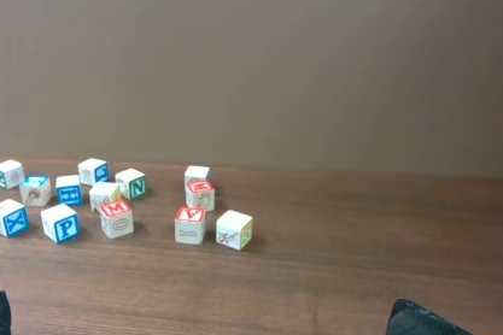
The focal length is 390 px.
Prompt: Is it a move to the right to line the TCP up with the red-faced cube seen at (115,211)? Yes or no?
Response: No

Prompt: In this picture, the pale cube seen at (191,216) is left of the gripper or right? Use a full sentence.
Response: In the photo, the pale cube seen at (191,216) is found to the left of the gripper.

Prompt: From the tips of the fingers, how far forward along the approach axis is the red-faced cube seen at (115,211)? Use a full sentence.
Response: Counting only the direction the gripper points, the red-faced cube seen at (115,211) is ahead of the jaw tips by 316 millimetres.

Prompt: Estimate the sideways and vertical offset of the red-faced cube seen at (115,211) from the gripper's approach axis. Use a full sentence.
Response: In the gripper frame, pointing the fingers straight at the red-faced cube seen at (115,211) calls for a shift of 98 millimetres left and 152 millimetres down.

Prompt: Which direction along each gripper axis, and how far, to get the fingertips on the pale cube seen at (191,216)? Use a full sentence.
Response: In the end effector's own frame, reaching the pale cube seen at (191,216) takes a move of 11 millimetres left, 153 millimetres down and 308 millimetres forward.

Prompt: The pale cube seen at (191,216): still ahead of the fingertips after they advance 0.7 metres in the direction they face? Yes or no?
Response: No

